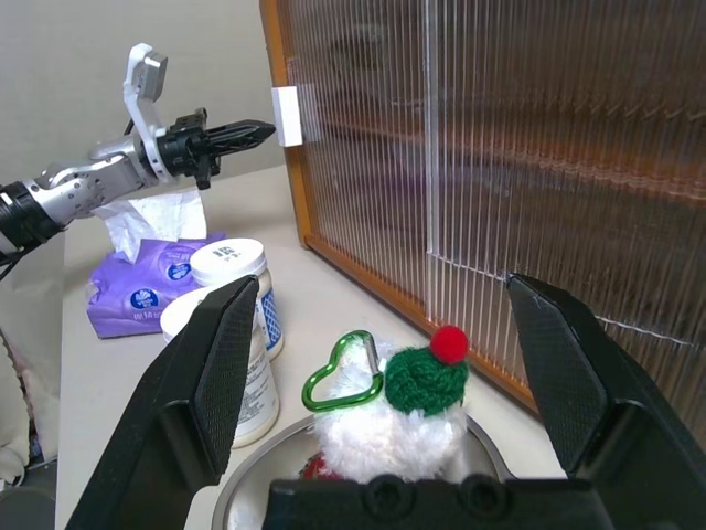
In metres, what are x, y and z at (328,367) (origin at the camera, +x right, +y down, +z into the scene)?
(-0.007, 0.049, 0.204)

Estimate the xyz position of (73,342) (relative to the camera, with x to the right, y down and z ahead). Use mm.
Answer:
(-257, 76, 410)

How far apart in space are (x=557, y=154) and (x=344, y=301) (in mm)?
260

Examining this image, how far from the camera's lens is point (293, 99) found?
17.27 inches

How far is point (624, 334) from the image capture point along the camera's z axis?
21.6cm

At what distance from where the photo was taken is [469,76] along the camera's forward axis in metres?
0.240

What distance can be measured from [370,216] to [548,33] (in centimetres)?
21.4

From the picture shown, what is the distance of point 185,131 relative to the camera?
0.444 meters

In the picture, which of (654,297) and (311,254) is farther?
(311,254)

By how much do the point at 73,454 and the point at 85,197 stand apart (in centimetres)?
25.3

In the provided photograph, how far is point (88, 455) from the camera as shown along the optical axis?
0.296m

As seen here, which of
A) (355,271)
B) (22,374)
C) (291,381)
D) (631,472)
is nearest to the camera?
(631,472)

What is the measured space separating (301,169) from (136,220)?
0.581ft

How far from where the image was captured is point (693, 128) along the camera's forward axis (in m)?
0.163

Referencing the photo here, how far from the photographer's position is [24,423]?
1.095 metres

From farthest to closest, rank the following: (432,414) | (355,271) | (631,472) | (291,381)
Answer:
(355,271)
(291,381)
(432,414)
(631,472)

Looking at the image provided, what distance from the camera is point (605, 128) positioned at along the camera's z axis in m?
0.191

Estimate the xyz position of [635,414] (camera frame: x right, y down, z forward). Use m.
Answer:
(0.045, 0.023, 0.066)

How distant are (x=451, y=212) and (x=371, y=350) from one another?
5.20 inches

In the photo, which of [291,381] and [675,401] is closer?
[675,401]

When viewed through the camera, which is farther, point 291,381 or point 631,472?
point 291,381

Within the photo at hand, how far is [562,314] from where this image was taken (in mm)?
84

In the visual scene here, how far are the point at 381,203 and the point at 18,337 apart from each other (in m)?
1.125
